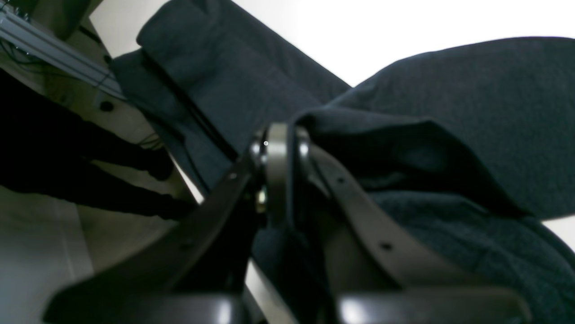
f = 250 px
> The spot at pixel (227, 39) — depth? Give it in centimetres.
roughly 24.9 cm
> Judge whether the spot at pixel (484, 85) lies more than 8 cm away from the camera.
yes
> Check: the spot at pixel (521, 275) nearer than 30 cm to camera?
yes
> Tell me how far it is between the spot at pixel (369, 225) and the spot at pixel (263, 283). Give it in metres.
roughly 0.157 m
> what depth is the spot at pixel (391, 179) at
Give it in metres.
roughly 0.157 m
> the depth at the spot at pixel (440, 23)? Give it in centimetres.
roughly 19.3 cm
